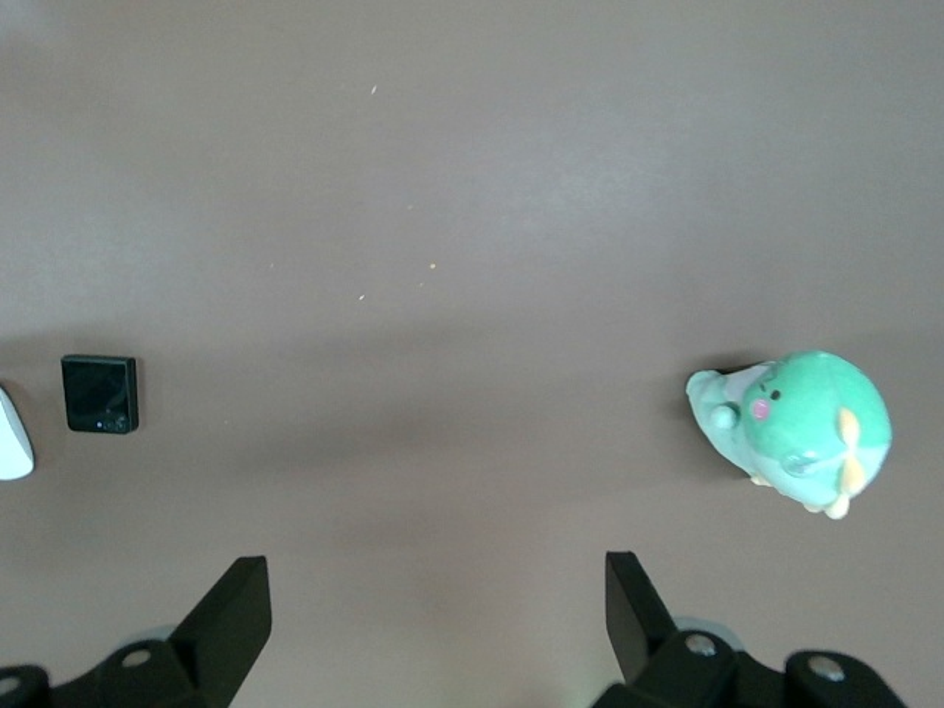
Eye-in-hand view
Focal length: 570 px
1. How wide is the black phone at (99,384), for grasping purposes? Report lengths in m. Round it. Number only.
0.08
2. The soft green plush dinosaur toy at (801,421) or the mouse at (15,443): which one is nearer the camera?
soft green plush dinosaur toy
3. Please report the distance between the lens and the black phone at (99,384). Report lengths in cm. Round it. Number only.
61
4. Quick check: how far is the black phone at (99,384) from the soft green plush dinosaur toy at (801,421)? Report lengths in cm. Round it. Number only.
67
